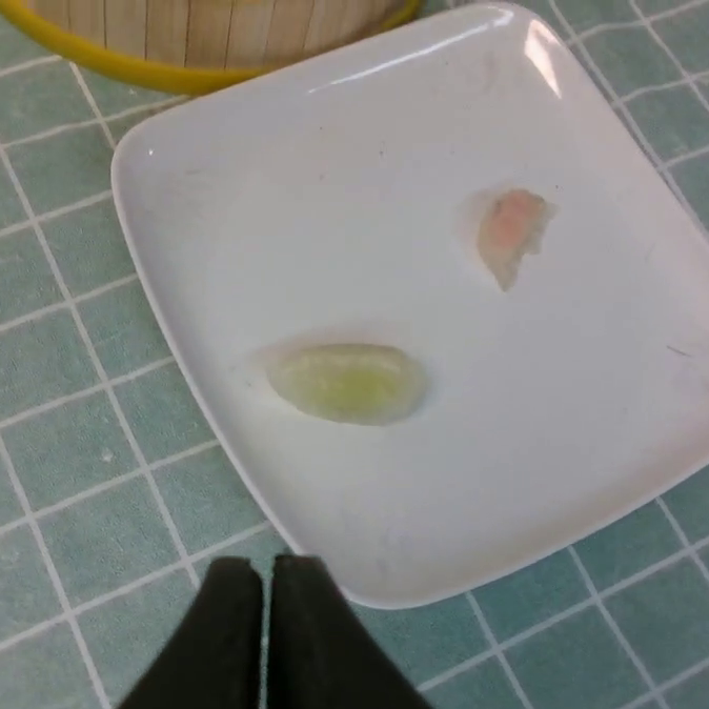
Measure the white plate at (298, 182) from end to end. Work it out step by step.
Physical size ≈ 23.9 cm
Edges: (311, 60), (582, 537)
Size in pixels = √((582 − 311)² + (537 − 60)²) = 549 px
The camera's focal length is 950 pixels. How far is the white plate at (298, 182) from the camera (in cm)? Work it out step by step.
Depth = focal length × physical size / size in pixels = 950 × 23.9 / 549 = 41.4 cm
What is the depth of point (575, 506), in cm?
38.9
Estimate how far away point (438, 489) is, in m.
0.384
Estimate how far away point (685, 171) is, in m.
0.463
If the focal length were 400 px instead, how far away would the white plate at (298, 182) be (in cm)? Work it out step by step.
Depth = focal length × physical size / size in pixels = 400 × 23.9 / 549 = 17.4 cm
